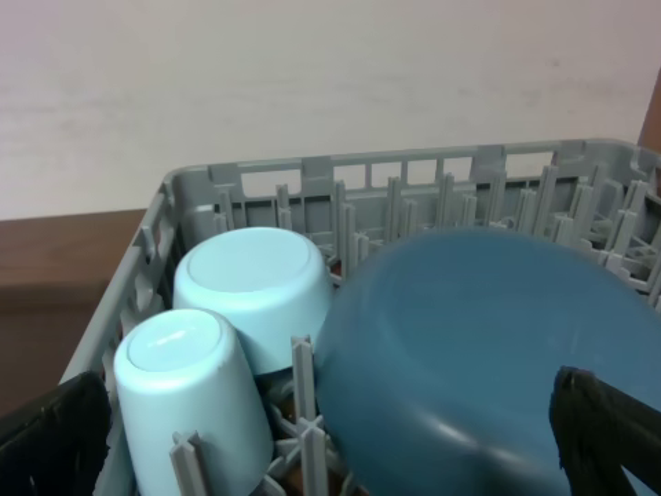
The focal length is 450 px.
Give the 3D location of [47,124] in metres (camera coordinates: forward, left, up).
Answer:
(0.532, 0.344, 0.150)

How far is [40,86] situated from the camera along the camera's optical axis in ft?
1.677

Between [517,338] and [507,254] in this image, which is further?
[507,254]

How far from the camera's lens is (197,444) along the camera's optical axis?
0.614 feet

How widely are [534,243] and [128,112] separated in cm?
48.5

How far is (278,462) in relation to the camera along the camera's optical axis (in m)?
0.250

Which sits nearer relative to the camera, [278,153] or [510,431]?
[510,431]

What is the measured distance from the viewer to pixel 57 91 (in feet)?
1.693

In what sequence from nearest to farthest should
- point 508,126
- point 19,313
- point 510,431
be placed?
point 510,431 < point 19,313 < point 508,126

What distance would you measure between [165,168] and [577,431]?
572mm

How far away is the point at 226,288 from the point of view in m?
0.269

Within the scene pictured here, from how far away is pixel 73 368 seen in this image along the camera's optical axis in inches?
8.06

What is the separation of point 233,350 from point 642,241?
0.422 meters

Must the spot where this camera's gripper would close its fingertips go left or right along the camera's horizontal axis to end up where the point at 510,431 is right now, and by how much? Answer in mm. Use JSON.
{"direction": "right", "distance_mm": 75}

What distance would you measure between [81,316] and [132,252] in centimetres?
14.3

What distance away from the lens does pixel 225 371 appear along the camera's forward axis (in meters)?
0.205

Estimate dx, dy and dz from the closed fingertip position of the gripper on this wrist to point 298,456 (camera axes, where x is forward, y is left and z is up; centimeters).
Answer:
(16.5, 1.7, -8.7)

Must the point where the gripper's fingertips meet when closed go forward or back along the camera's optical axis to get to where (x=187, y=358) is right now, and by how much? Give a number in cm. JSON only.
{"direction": "forward", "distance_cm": 10.6}

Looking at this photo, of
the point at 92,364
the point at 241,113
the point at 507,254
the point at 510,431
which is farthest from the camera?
the point at 241,113

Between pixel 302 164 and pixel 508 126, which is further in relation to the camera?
pixel 508 126

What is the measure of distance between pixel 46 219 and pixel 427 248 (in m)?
0.526

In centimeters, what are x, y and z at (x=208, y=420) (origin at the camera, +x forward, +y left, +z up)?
(20.0, 5.5, -7.8)

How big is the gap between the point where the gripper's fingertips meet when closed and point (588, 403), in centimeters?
5.2

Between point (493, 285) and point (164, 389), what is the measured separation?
17.2 cm

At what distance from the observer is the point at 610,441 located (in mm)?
77

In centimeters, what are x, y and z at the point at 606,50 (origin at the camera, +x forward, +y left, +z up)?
(58.8, -36.3, 26.0)

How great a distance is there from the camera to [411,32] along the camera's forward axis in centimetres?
54.2
